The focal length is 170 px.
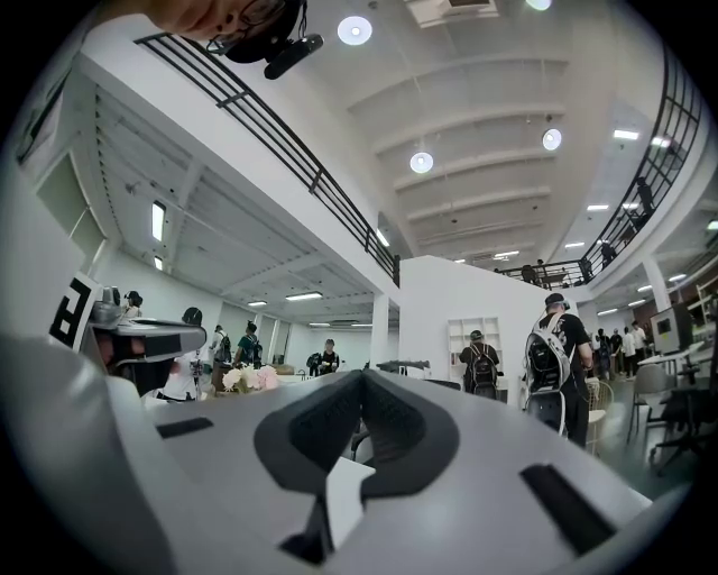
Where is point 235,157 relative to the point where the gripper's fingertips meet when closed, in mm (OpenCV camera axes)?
(-1156, -1236, 993)

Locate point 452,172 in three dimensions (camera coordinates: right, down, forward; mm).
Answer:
(2869, -3663, 4414)

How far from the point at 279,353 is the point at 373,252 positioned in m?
6.725

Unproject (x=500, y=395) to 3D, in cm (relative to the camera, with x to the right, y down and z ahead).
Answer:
(237.7, 186.4, 212.6)

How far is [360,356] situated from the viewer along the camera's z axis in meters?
6.949

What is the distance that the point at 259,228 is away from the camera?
2.260 meters

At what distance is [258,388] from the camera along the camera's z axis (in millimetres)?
429

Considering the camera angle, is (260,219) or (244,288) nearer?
(260,219)

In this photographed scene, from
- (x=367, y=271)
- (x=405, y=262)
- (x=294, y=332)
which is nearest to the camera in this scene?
(x=367, y=271)

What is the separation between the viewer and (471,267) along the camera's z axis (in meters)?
3.639

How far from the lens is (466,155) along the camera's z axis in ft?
12.799

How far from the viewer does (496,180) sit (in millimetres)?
4290

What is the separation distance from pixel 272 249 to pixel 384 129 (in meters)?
4.360

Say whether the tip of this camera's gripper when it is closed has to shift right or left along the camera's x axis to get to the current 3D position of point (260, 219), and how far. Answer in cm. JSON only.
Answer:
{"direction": "left", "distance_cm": 142.6}

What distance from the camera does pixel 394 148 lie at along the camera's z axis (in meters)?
4.175

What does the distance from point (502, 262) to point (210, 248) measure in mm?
11301

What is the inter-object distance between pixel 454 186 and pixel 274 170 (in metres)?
5.858

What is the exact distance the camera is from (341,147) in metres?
3.155

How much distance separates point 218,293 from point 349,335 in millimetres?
5766

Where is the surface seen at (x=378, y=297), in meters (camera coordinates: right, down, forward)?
(0.344, 0.206, 3.586)

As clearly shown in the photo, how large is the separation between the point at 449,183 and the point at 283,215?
18.794 feet

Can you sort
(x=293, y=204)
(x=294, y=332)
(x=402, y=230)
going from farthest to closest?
(x=294, y=332) > (x=402, y=230) > (x=293, y=204)

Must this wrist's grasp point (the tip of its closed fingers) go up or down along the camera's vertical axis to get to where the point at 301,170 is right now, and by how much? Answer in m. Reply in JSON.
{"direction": "up", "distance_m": 1.756}

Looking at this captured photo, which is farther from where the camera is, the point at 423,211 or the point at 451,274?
the point at 423,211

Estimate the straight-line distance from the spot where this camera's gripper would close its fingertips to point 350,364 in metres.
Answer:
7.654

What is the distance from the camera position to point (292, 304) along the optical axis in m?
5.837

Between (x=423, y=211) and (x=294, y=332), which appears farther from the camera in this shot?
(x=294, y=332)
